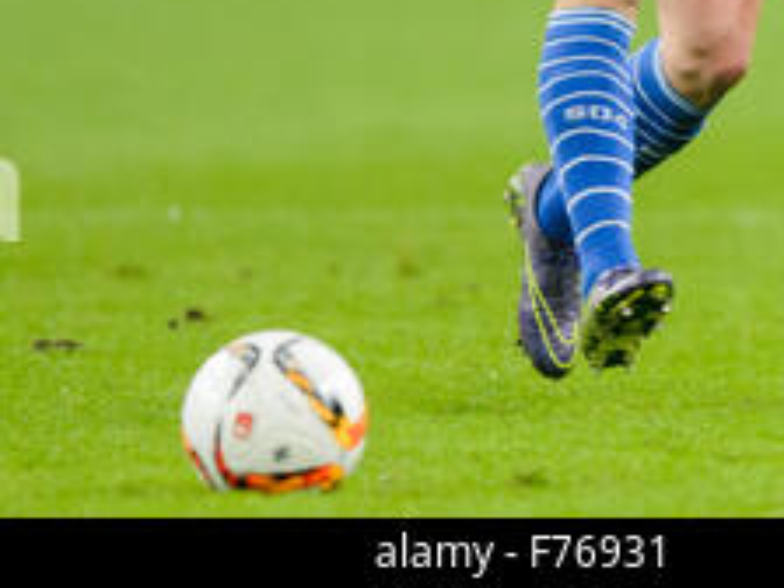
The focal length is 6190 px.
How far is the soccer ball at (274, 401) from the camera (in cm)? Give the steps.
Edge pixels: (180, 411), (368, 411)
True size: about 30.2 cm
Size in the image = 368 - 180 = 188 px
Distance from the camera = focal length * true size / size in the image = 6190 * 30.2 / 188 = 994.4 cm
